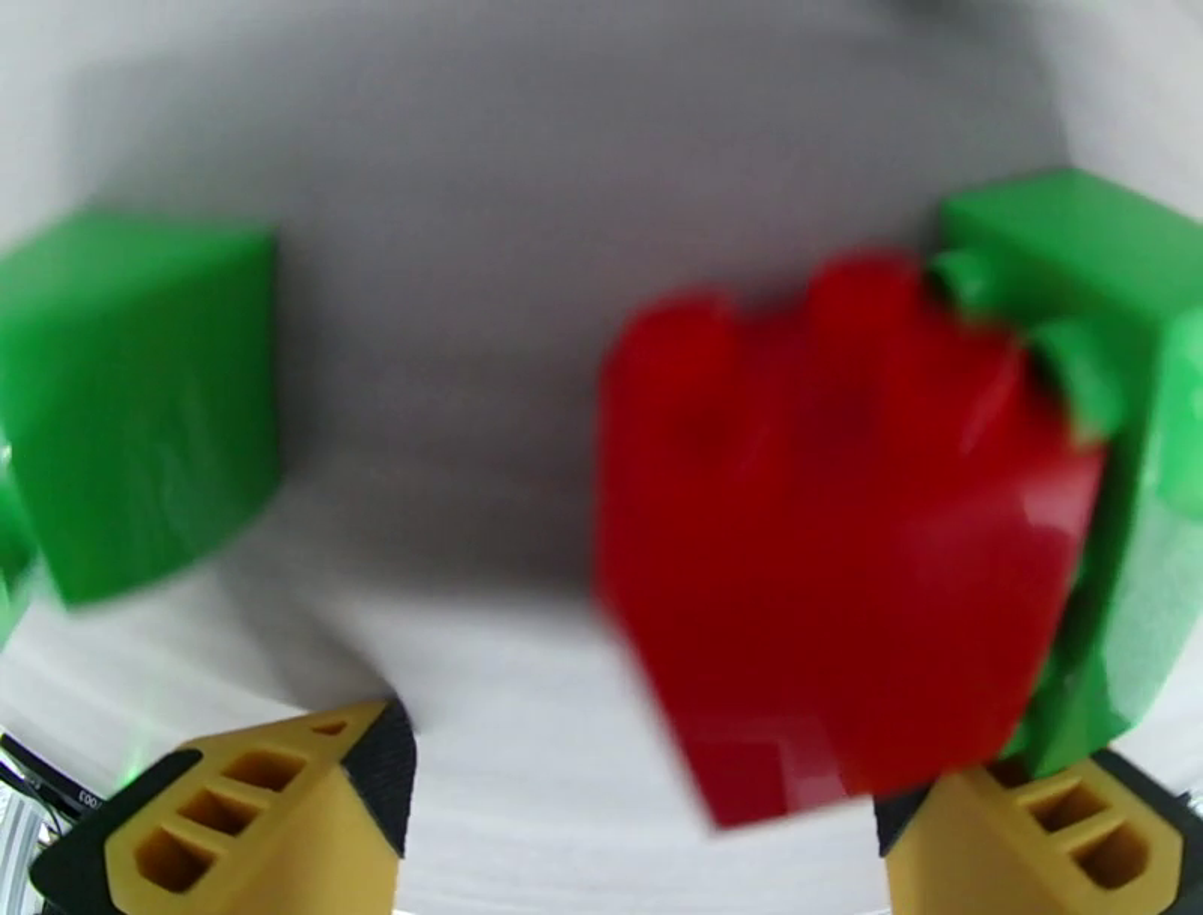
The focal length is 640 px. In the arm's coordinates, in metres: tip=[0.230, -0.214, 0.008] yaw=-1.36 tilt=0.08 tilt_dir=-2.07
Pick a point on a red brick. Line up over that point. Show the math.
Red brick: pixel (842, 544)
Where the gripper would land: (632, 738)
Gap right in the image ~ 0.009 m
Gap up in the image ~ 0.065 m
Image right, in the arm's axes = (cos(yaw), sin(yaw)) = (cos(-1.36), sin(-1.36)) = (0.209, -0.978)
Image up, in the arm's axes = (-sin(yaw), cos(yaw)) = (0.978, 0.209)
Move = gap right * image right + gap up * image up = 0.009 * (0.209, -0.978) + 0.065 * (0.978, 0.209) = (0.065, 0.005) m
Goal = tip + move = (0.230, -0.214) + (0.065, 0.005) = (0.295, -0.209) m
Distance to move = sqrt(0.065**2 + 0.005**2) = 0.065 m
Lined up before moving (within 0.02 m)? 0.065 >= 0.02, so no
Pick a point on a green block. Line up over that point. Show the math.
Green block: pixel (134, 405)
Where the gripper would land: (632, 738)
Gap right in the image ~ -0.043 m
Gap up in the image ~ 0.071 m
Image right, in the arm's axes = (cos(yaw), sin(yaw)) = (cos(-1.36), sin(-1.36)) = (0.209, -0.978)
Image up, in the arm's axes = (-sin(yaw), cos(yaw)) = (0.978, 0.209)
Move = gap right * image right + gap up * image up = -0.043 * (0.209, -0.978) + 0.071 * (0.978, 0.209) = (0.060, 0.057) m
Goal = tip + move = (0.230, -0.214) + (0.060, 0.057) = (0.290, -0.157) m
Distance to move = sqrt(0.060**2 + 0.057**2) = 0.083 m
Lined up before moving (within 0.02 m)? 0.083 >= 0.02, so no
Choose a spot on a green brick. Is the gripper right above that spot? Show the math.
Green brick: pixel (1121, 345)
Where the gripper would land: (632, 738)
Gap right in the image ~ 0.030 m
Gap up in the image ~ 0.077 m
Image right, in the arm's axes = (cos(yaw), sin(yaw)) = (cos(-1.36), sin(-1.36)) = (0.209, -0.978)
Image up, in the arm's axes = (-sin(yaw), cos(yaw)) = (0.978, 0.209)
Move = gap right * image right + gap up * image up = 0.030 * (0.209, -0.978) + 0.077 * (0.978, 0.209) = (0.082, -0.013) m
Goal = tip + move = (0.230, -0.214) + (0.082, -0.013) = (0.312, -0.227) m
Distance to move = sqrt(0.082**2 + (-0.013)**2) = 0.083 m
Lined up (within 0.02 m)? 0.083 >= 0.02, so no
